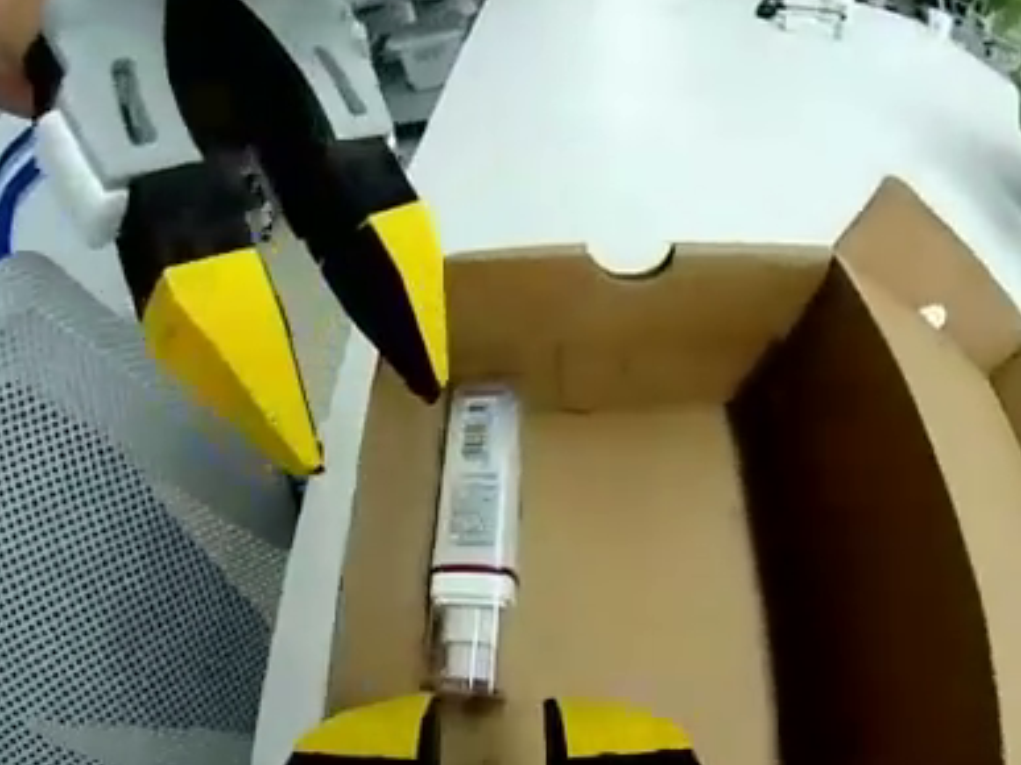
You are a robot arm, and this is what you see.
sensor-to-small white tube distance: 18 cm
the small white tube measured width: 3 cm
